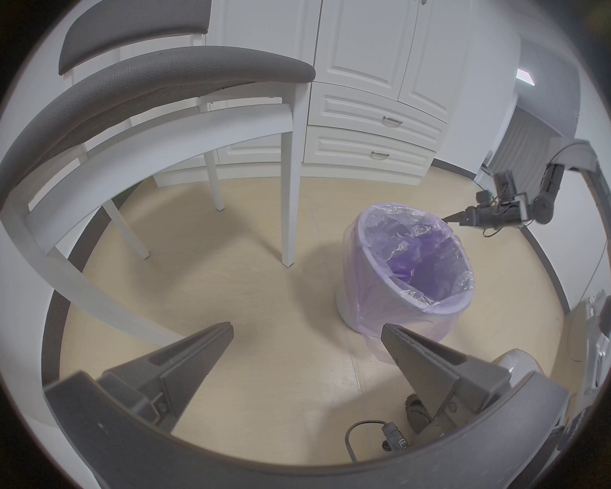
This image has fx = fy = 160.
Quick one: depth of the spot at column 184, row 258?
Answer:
44.5 centimeters.
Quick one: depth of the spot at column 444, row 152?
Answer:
125.8 centimeters.
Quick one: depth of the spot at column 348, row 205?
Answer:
69.3 centimeters.
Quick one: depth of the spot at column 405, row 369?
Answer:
6.1 centimeters.
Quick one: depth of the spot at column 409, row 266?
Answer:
30.1 centimeters.
